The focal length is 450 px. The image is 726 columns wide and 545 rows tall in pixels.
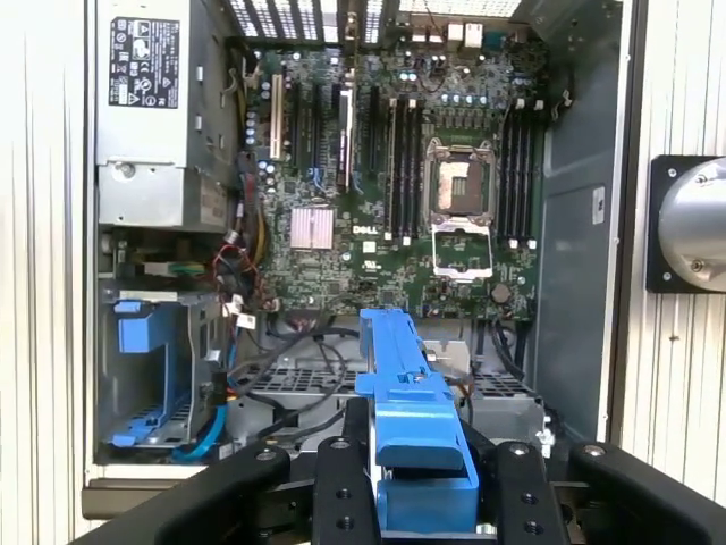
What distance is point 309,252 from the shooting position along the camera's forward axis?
0.494 metres

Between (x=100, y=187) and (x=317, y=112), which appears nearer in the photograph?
(x=100, y=187)

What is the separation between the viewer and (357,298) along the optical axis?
49.6cm

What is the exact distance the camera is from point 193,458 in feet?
1.152

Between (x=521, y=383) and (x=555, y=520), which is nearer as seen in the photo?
(x=555, y=520)

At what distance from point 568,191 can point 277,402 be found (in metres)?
0.344

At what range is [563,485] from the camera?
108 mm

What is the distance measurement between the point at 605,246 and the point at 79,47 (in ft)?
1.407

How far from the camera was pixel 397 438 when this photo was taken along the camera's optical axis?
0.111m

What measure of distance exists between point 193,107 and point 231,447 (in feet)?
0.929

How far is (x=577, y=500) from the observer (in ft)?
0.353

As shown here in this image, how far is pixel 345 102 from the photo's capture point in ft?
1.356

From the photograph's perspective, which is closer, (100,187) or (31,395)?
(100,187)

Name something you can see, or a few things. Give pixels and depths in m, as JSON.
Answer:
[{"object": "motherboard", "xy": [431, 206], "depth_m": 0.490}, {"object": "power supply", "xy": [148, 112], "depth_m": 0.332}, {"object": "disk", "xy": [408, 419], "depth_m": 0.118}]

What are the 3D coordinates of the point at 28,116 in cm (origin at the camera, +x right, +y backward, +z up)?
(-37.1, -49.4, 18.1)

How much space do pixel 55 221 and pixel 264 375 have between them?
0.977ft

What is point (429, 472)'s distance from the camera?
0.362 ft

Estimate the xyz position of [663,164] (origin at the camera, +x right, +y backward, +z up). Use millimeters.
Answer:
(353, -523, 135)
